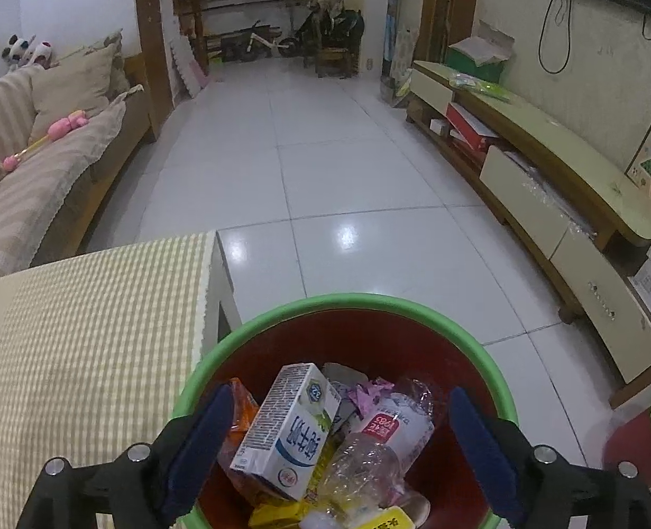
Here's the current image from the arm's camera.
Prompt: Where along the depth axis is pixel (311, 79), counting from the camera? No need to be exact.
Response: around 257cm

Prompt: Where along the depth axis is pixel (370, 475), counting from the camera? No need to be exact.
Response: around 20cm

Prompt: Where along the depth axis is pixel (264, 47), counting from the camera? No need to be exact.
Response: around 344cm

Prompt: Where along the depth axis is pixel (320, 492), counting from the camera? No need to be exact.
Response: around 21cm

